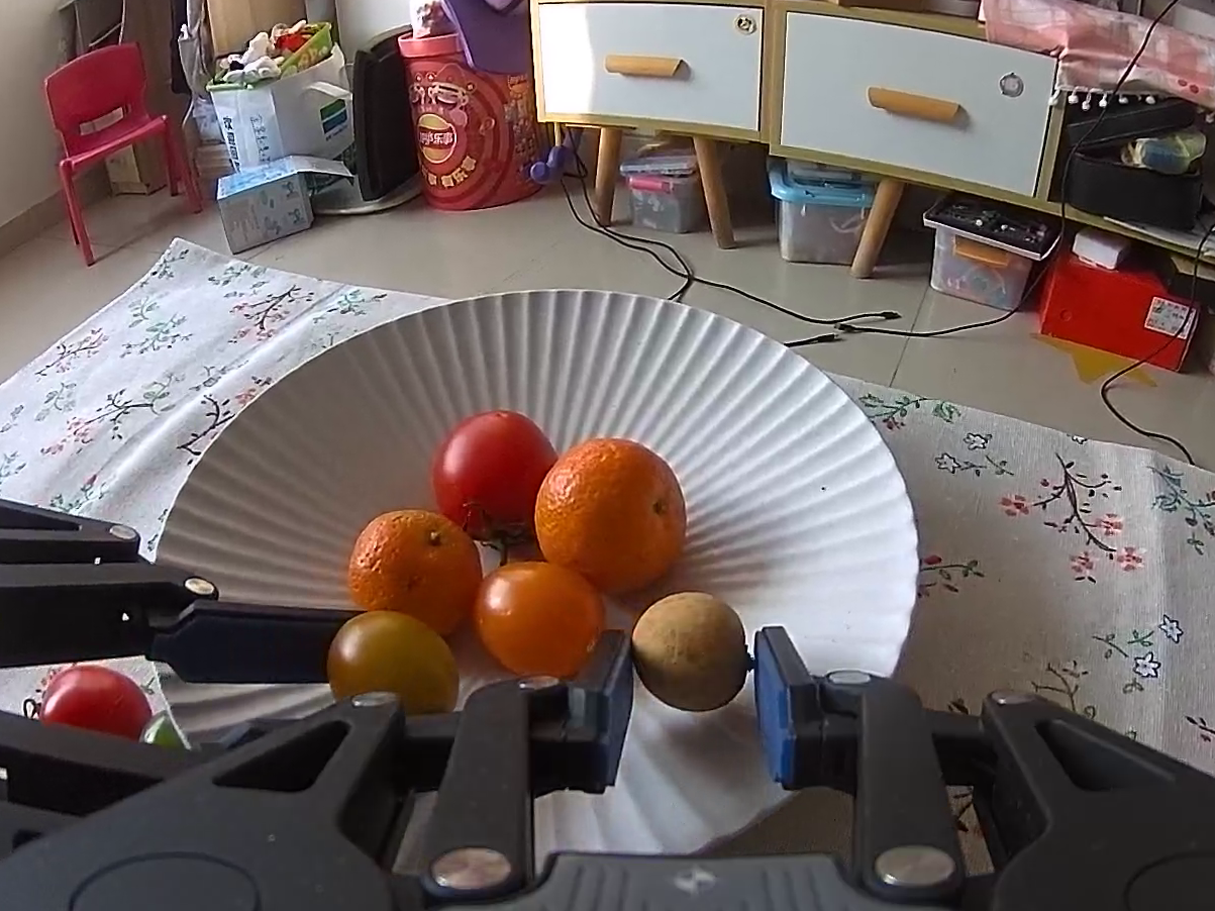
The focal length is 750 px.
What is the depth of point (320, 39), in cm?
127.5
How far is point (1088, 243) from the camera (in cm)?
89.0
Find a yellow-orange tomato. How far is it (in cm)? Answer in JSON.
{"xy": [536, 616], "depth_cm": 17.7}
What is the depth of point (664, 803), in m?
0.140
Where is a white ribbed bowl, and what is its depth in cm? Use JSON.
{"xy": [795, 493], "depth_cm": 21.5}
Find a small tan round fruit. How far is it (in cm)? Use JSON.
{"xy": [688, 643], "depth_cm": 13.5}
